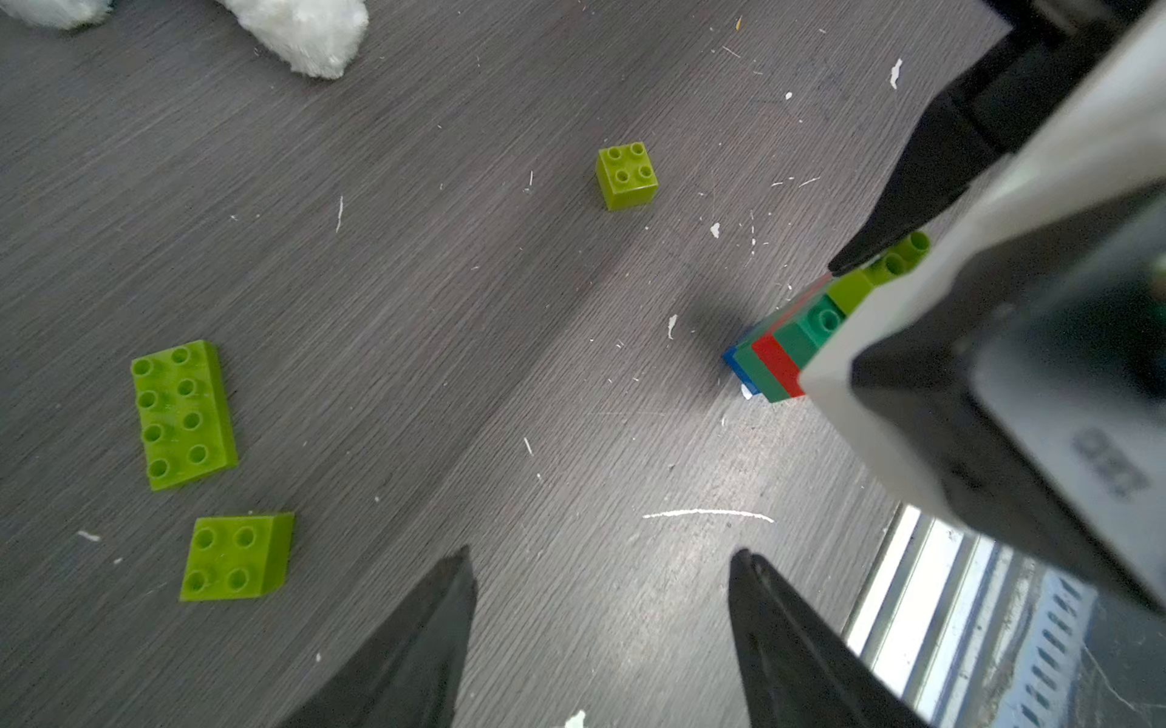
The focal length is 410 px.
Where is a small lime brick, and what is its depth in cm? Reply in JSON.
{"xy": [625, 175], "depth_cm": 25.4}
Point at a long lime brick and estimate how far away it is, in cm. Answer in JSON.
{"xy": [183, 417], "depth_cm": 19.5}
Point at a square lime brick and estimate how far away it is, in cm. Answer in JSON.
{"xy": [236, 557], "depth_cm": 18.0}
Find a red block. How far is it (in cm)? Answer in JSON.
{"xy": [781, 352], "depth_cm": 18.3}
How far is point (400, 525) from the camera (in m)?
0.209
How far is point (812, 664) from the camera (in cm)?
6.1
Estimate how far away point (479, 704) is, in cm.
19.5
